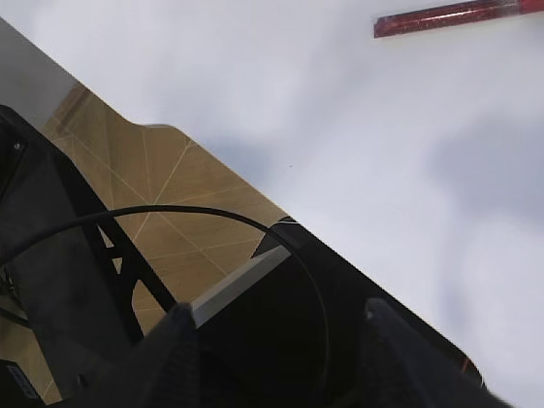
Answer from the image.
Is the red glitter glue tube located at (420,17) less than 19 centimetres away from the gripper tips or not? No
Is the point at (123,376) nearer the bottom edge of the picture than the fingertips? Yes
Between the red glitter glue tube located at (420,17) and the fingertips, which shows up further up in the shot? The red glitter glue tube located at (420,17)
